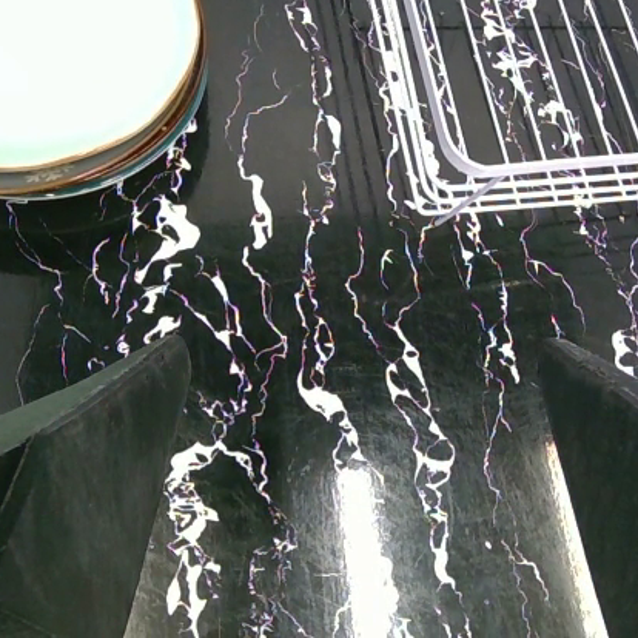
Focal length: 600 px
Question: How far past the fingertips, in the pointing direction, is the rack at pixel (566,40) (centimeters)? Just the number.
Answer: 39.9

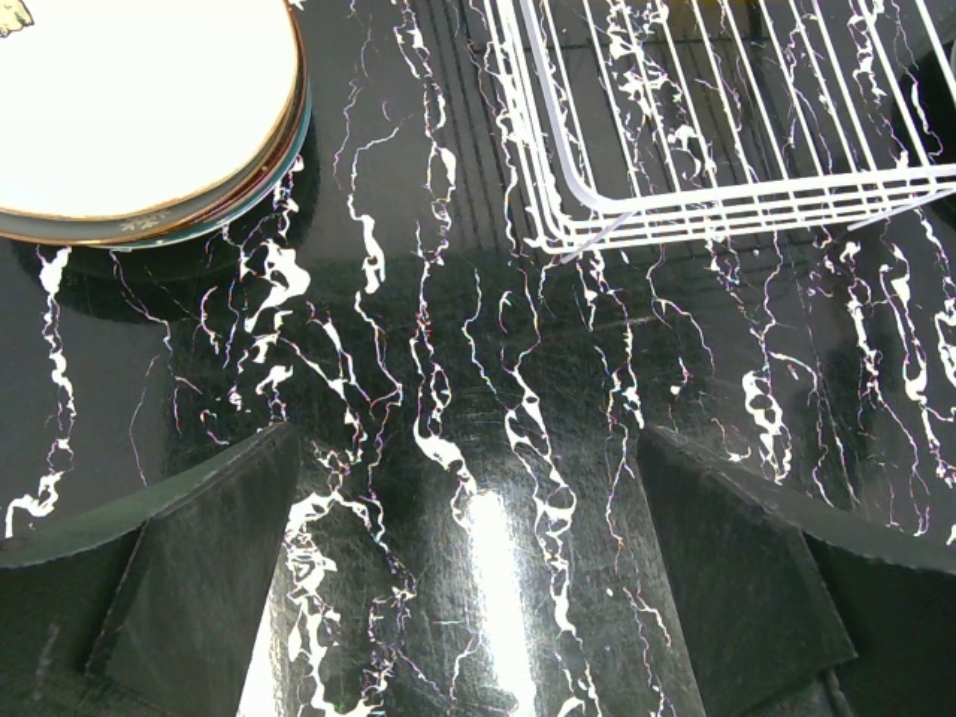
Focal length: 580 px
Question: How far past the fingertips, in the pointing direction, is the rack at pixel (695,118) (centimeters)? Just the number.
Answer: 34.1

